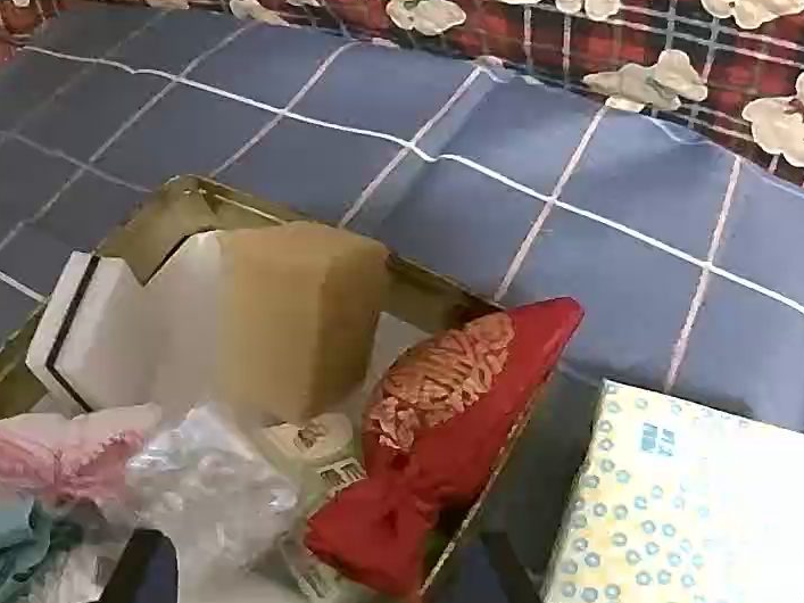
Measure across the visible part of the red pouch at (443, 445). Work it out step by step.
Physical size ≈ 4.6 cm
Edges: (365, 411), (491, 467)
Apparent size = √((491 − 365)² + (467 − 411)²) = 138 px
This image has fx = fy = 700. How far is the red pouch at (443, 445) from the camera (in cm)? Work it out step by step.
Depth = focal length × physical size ÷ apparent size = 700 × 4.6 ÷ 138 = 23.3 cm
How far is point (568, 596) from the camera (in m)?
0.20
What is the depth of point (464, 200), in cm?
35.3
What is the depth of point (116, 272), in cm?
27.1
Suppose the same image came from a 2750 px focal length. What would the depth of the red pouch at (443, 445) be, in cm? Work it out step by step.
Depth = focal length × physical size ÷ apparent size = 2750 × 4.6 ÷ 138 = 91.7 cm
